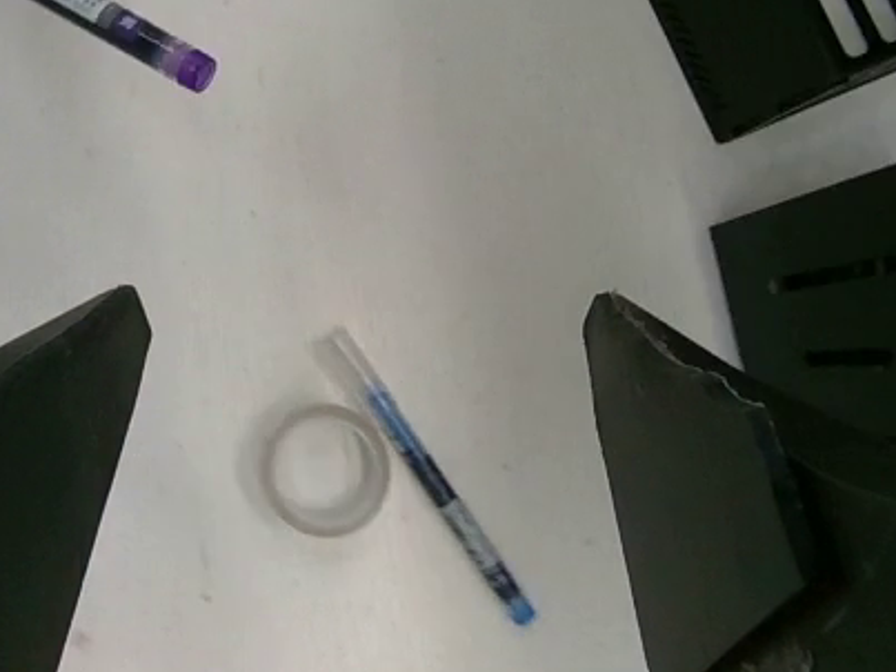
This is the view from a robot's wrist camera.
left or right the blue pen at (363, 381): Left
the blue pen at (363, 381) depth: 364 millimeters
